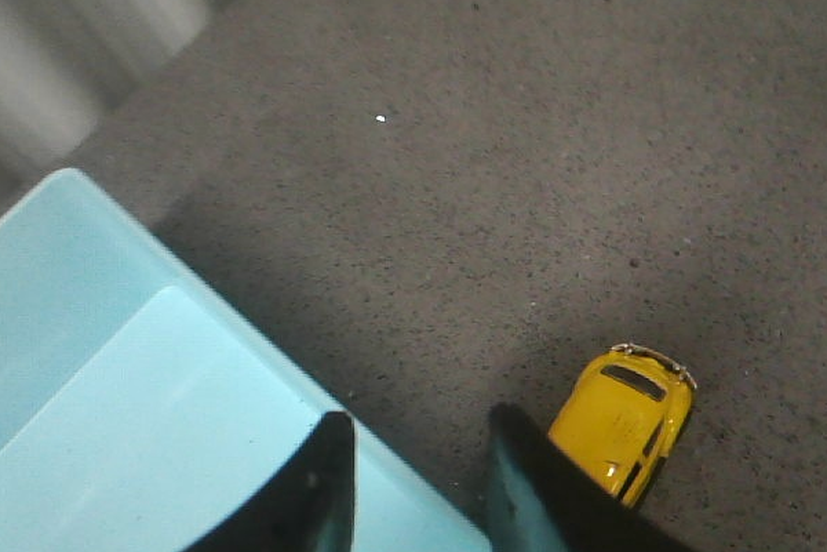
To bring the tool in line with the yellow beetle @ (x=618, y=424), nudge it right.
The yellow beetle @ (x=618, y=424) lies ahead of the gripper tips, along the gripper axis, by 0.13 metres.
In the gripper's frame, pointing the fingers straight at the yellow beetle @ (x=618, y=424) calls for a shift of 0.08 metres to the right and 0.07 metres down.
